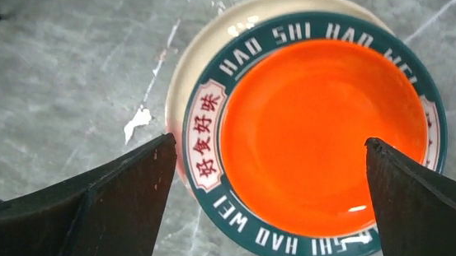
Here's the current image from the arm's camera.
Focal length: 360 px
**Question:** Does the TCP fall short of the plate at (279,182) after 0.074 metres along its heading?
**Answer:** Nope.

